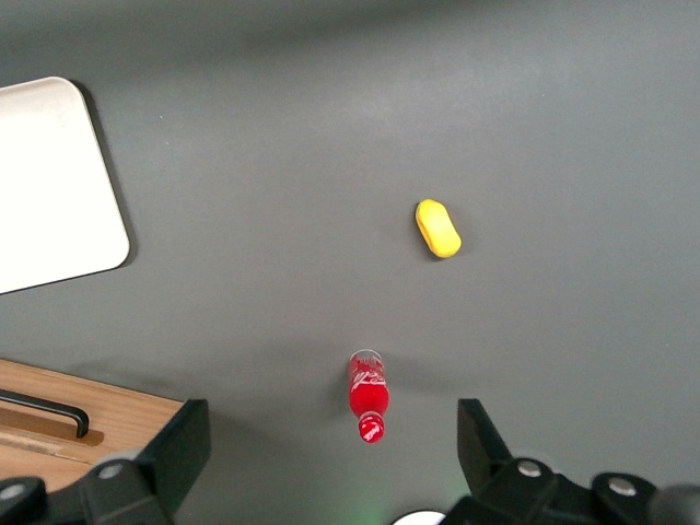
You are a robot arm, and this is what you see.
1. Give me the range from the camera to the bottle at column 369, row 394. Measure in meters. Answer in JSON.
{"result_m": 0.521}
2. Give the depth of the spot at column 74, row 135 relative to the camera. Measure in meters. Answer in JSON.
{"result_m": 0.579}
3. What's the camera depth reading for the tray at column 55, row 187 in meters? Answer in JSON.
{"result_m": 0.590}
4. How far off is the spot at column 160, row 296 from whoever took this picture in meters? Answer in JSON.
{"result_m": 0.622}
